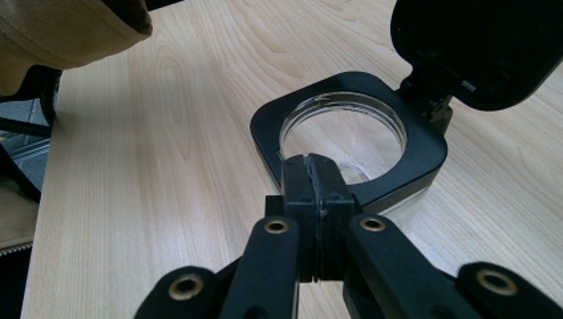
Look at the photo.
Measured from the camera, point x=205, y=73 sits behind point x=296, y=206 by 24.1 centimetres.
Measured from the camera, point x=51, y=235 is 22.0 centimetres away.
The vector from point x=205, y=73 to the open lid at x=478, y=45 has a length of 26.8 centimetres.
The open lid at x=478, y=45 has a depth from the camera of 11.4 centimetres.
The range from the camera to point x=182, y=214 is 21.6 centimetres.
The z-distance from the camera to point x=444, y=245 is 17.8 centimetres.
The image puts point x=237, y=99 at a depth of 28.8 centimetres.
